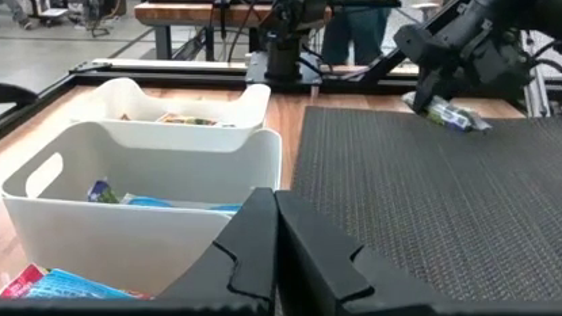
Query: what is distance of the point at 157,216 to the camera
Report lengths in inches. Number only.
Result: 10.7
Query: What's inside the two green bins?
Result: The bins are white; they hold small packages.
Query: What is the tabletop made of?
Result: Wood, or something wood-look
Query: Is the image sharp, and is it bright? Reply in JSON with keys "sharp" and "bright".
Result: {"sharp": false, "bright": true}
